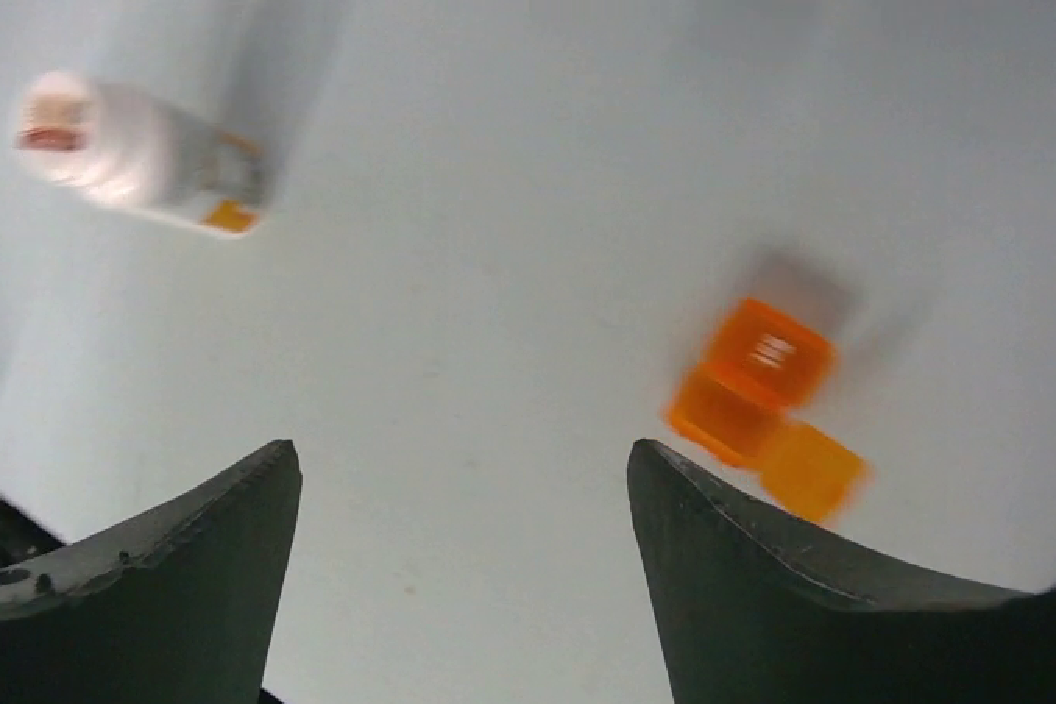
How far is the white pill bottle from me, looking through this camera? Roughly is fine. 0.24 m
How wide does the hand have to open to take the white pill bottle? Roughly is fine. 0.04 m
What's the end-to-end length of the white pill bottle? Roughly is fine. 0.10 m
